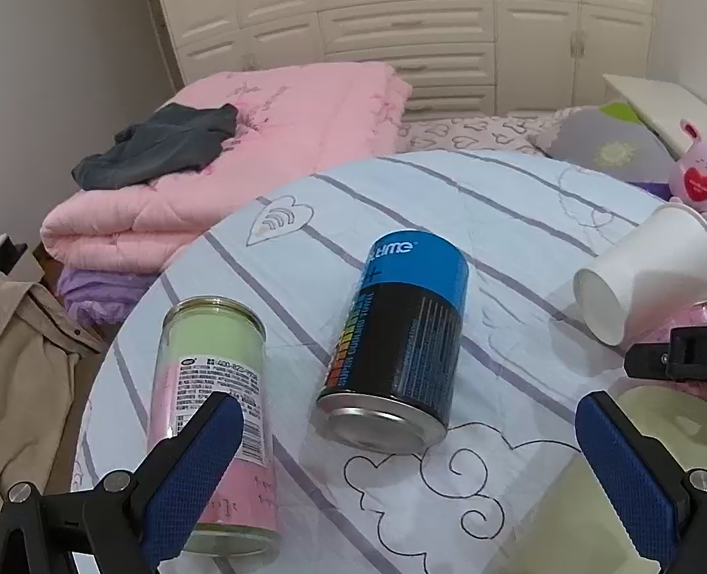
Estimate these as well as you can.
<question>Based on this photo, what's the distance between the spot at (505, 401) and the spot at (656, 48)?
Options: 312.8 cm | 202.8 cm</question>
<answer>202.8 cm</answer>
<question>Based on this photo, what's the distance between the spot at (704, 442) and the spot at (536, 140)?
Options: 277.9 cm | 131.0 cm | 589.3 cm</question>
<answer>131.0 cm</answer>
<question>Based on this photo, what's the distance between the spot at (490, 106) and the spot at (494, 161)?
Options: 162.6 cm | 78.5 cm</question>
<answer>162.6 cm</answer>
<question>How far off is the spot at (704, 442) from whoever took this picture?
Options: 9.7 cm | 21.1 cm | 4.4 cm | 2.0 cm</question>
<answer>9.7 cm</answer>
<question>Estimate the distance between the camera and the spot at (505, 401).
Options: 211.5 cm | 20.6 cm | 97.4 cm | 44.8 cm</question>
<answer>20.6 cm</answer>
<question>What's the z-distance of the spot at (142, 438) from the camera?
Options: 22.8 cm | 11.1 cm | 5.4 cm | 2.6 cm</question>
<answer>22.8 cm</answer>
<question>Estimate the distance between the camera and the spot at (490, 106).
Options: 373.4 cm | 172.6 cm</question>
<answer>172.6 cm</answer>
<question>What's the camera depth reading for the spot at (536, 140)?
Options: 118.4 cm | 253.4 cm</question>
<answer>118.4 cm</answer>
